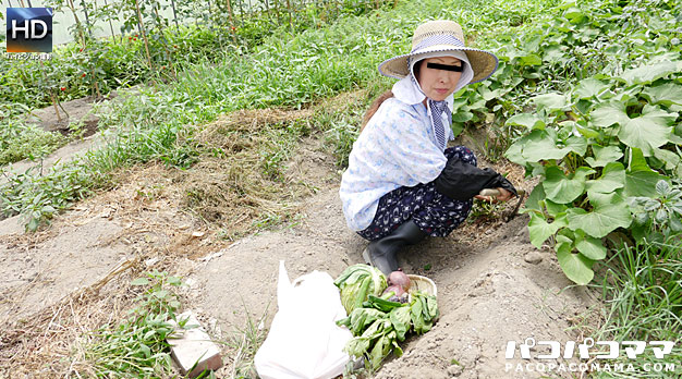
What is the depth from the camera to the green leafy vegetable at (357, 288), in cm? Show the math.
Opposite edges: (341, 303), (385, 277)
Physical span across the line of sight ≈ 22.7 cm
Span in pixels = √((385 − 341)² + (303 − 277)²) = 51 px
Focal length ≈ 520 px
Depth = focal length × physical span / span in pixels = 520 × 22.7 / 51 = 231.5 cm
